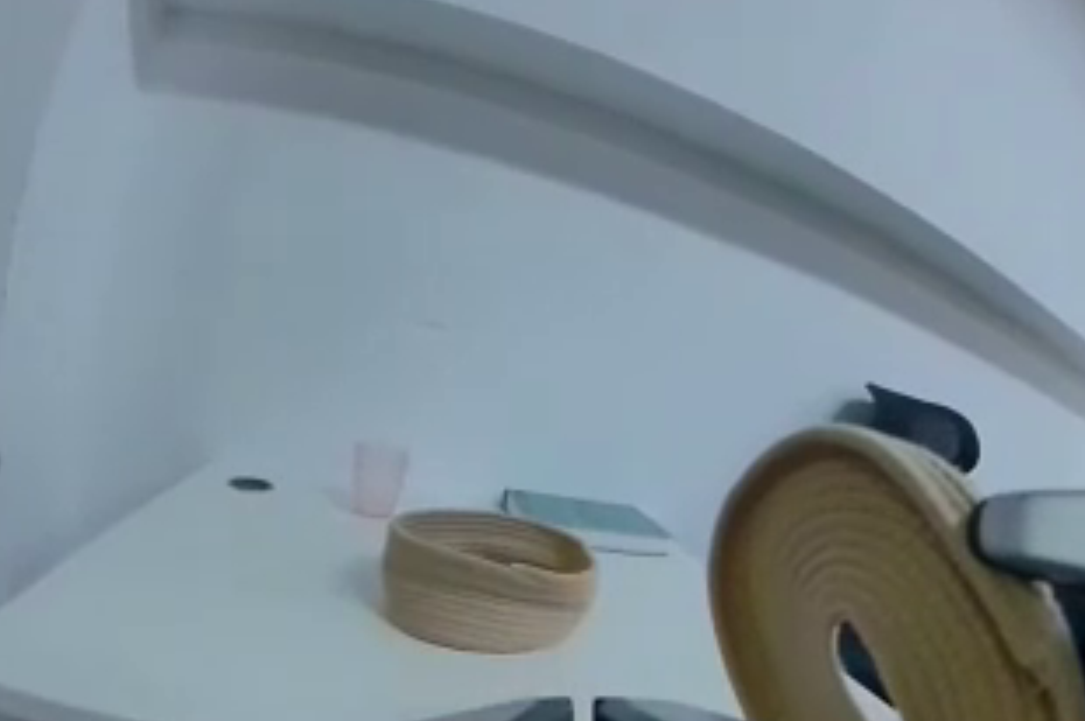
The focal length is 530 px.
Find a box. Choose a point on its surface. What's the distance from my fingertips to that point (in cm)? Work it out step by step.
Where the fingertips would meet: at (610, 671), depth ≈ 11.0 cm
Box: at (488, 572), depth ≈ 42.8 cm
Ahead = object depth - fingertip depth = 42.8 - 11.0 = 31.8 cm
Right of the fingertips ≈ -8.0 cm
Down from the fingertips ≈ 6.7 cm
Total distance = √(ahead² + right² + down²) = √(31.8² + (-8.0)² + 6.7²) = 33.5 cm
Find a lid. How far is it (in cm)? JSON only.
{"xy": [904, 600], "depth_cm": 17.5}
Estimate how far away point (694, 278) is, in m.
0.930
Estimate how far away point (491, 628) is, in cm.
43.5
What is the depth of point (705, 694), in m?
0.440
